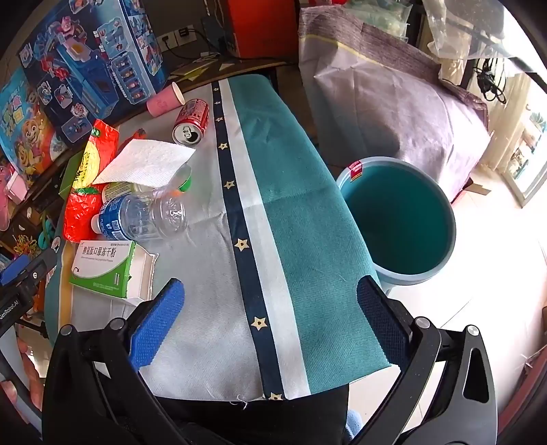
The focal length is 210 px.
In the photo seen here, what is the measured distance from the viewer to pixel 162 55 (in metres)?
0.568

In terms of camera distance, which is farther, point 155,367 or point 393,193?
point 393,193

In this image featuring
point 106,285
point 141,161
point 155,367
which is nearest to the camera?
point 155,367

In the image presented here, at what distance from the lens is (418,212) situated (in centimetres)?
34.5

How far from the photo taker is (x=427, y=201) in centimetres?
31.8

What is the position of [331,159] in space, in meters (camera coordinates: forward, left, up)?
(0.592, -0.182, 0.184)

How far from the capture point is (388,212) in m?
0.416

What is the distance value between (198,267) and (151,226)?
0.239 feet

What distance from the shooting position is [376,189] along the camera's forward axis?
39.4cm

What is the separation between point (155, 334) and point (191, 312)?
13.9 centimetres

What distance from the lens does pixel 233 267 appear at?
0.220 m

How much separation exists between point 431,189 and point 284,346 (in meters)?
0.358

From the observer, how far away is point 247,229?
241 mm

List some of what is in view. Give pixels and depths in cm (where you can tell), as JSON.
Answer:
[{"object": "blue bin", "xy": [400, 219], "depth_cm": 39.8}, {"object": "white paper napkin", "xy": [147, 164], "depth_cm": 25.7}, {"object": "pink paper cup", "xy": [166, 99], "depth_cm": 40.2}, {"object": "clear plastic bottle", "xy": [144, 216]}, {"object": "red soda can", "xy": [191, 122], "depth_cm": 30.0}]

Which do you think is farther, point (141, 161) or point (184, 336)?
point (141, 161)

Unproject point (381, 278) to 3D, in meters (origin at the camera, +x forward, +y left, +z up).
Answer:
(0.240, -0.145, -0.075)

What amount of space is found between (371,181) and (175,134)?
37.3cm

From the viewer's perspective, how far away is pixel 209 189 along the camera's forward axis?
0.912 ft
